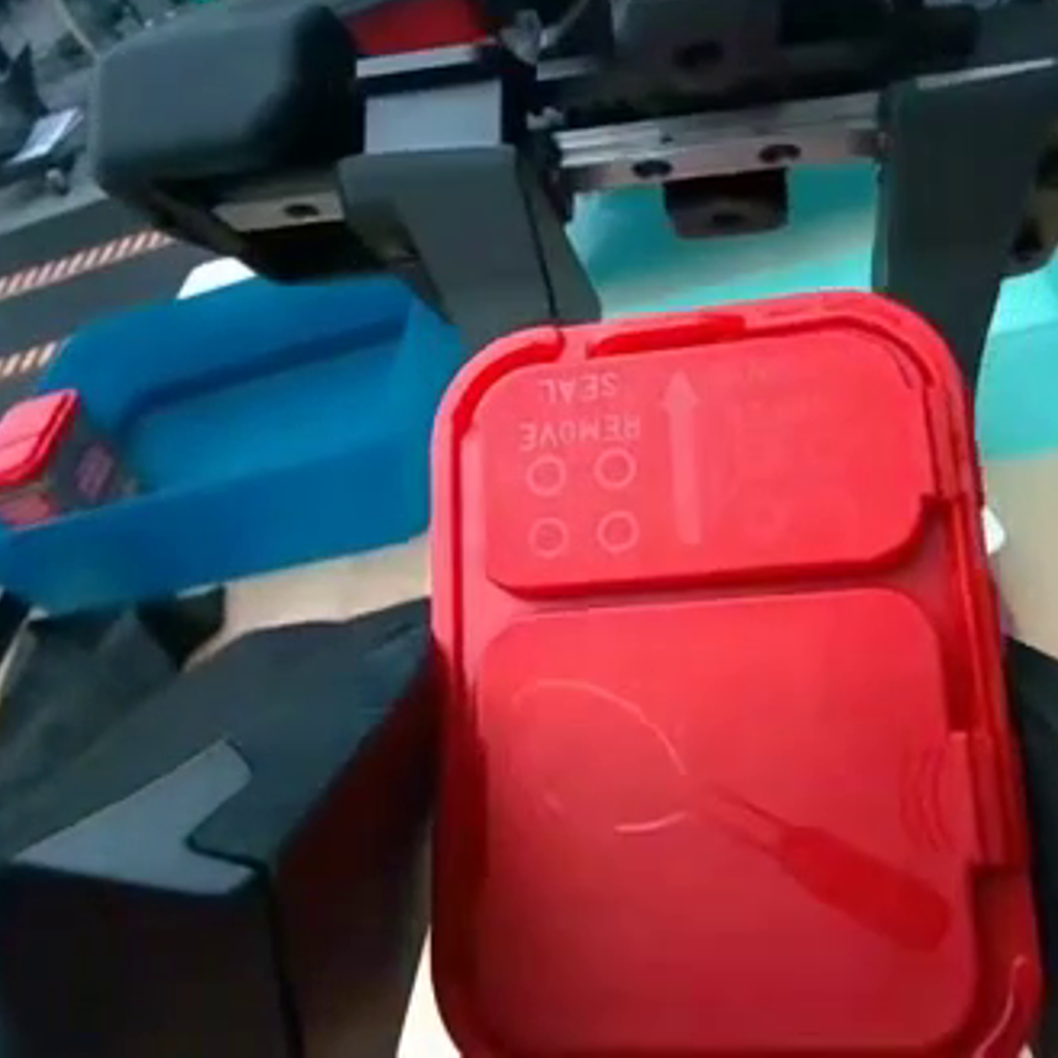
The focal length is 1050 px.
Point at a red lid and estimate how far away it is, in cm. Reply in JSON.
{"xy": [734, 885], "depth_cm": 8.0}
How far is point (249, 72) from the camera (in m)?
0.149
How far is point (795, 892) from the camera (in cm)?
7.9
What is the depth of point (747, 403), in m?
0.086
